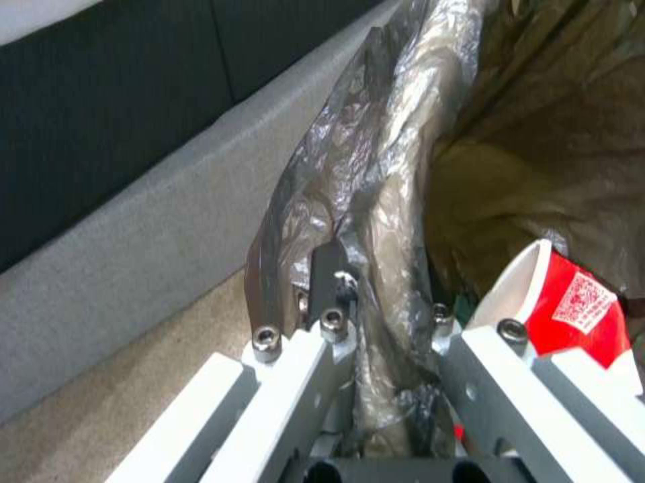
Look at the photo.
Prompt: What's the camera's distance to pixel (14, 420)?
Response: 16.1 inches

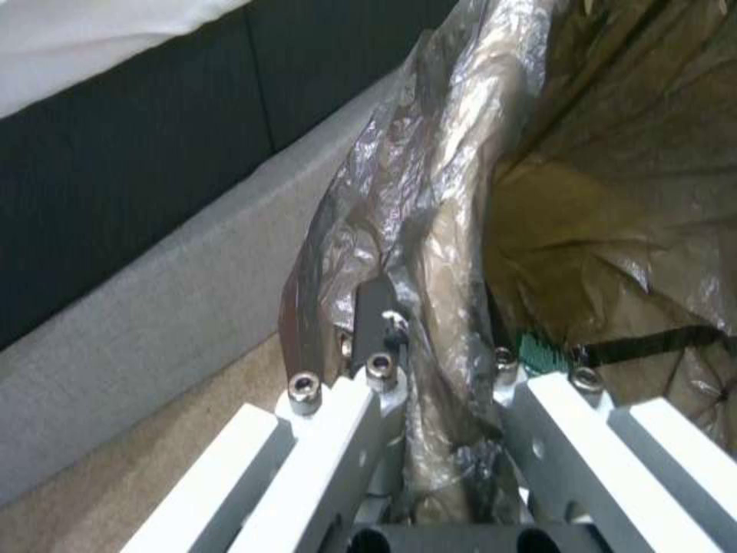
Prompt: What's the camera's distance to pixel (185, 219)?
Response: 14.9 inches

